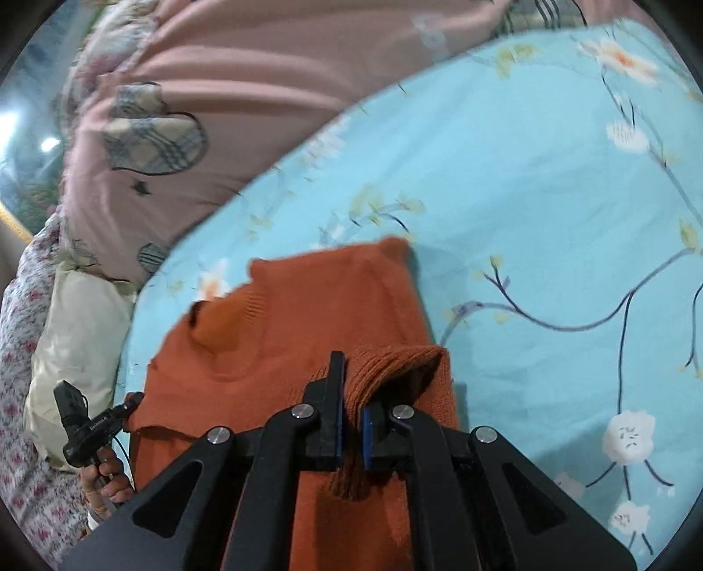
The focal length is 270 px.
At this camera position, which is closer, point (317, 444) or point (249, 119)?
point (317, 444)

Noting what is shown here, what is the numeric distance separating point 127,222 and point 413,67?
55.1 centimetres

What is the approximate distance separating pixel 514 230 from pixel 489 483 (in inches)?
4.82

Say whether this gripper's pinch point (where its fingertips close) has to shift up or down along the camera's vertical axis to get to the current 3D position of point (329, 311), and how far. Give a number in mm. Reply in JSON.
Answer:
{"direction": "up", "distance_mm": 23}

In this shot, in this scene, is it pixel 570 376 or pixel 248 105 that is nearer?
pixel 570 376

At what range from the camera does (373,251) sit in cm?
16.6

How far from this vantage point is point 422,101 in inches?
8.10

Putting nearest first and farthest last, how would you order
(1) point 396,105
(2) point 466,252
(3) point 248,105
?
(2) point 466,252, (1) point 396,105, (3) point 248,105

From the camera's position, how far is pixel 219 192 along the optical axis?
0.372 metres

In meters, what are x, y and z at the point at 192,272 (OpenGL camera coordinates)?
(-0.246, 0.028, -0.376)

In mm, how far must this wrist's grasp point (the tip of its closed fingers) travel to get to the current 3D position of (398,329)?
31

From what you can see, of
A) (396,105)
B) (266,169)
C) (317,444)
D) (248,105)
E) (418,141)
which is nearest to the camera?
(317,444)

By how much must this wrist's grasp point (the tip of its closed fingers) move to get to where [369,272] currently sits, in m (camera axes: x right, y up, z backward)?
(0.011, 0.047, -0.034)

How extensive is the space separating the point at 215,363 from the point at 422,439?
242mm

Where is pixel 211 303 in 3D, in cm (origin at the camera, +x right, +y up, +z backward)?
(-15.3, -1.5, -27.6)

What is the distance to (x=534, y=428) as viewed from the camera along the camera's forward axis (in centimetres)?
8.3

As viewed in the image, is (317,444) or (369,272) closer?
(317,444)

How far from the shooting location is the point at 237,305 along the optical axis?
0.801ft

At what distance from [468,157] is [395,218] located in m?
0.069

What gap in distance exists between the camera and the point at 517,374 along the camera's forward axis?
0.099 m

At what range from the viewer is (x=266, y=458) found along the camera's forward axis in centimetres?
5.9

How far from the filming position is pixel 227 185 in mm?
362

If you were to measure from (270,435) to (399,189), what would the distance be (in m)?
0.174

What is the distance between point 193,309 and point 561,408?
360 millimetres

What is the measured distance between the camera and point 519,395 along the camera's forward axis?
0.310 ft

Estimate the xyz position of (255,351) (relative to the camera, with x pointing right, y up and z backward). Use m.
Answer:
(-0.077, -0.051, -0.212)

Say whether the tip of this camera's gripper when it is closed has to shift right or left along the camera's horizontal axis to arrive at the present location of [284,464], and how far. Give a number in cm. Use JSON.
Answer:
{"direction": "left", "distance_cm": 1.8}
